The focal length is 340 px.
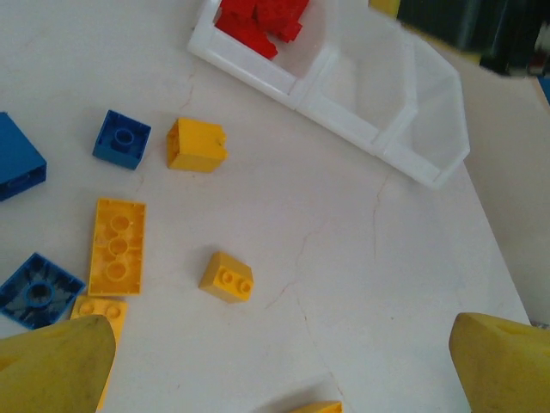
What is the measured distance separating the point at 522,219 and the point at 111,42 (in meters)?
0.682

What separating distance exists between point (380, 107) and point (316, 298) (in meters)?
0.245

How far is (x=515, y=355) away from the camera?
0.224 ft

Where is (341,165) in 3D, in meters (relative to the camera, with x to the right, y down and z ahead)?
(0.079, -0.048, 0.406)

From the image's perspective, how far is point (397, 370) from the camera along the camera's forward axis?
0.359 meters

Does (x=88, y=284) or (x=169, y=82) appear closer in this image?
(x=88, y=284)

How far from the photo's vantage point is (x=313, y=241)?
34.6 centimetres

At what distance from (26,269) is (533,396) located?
0.216 metres

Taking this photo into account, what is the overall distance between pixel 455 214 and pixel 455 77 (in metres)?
0.205

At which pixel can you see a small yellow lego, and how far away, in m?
(227, 277), 0.252 m

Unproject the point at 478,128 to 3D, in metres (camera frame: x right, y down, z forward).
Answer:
(0.378, -0.144, 0.624)

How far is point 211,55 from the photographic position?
0.303 metres

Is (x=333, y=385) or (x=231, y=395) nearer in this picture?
(x=231, y=395)

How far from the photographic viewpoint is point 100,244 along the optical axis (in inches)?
8.68

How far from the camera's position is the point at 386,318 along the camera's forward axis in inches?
14.69

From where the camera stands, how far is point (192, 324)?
0.255 metres

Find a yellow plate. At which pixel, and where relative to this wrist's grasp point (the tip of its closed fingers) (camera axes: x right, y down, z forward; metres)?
(116, 244), offset (-0.108, -0.009, 0.132)

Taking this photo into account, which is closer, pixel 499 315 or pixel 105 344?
pixel 105 344

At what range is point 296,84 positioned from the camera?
0.335 m
